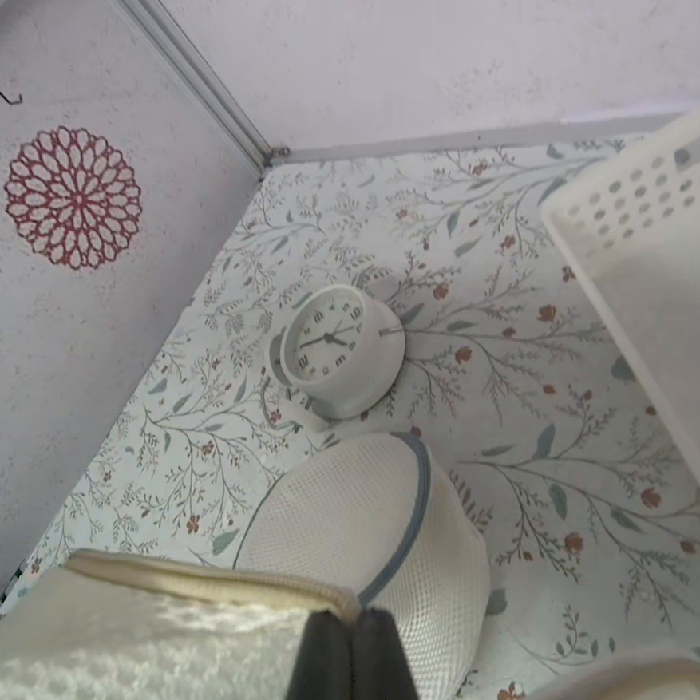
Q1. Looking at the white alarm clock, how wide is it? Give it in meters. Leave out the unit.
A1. 0.105

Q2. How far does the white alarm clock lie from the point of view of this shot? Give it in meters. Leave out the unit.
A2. 0.479

